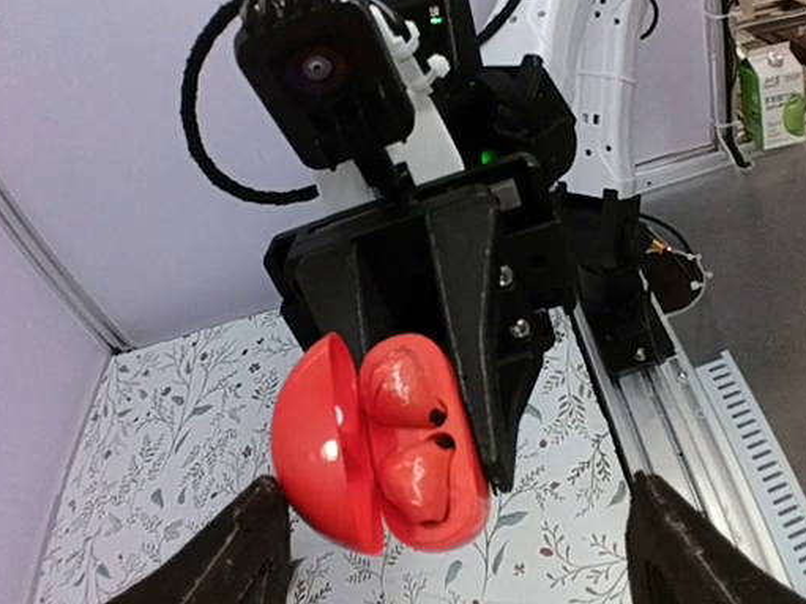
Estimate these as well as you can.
**Question:** Where does the red charging case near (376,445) sit, left or right, with respect to the gripper?
**Answer:** Left.

**Question:** Quick check: fingertips to the red charging case, along the approach axis, how far?
**Answer:** 1.2 centimetres.

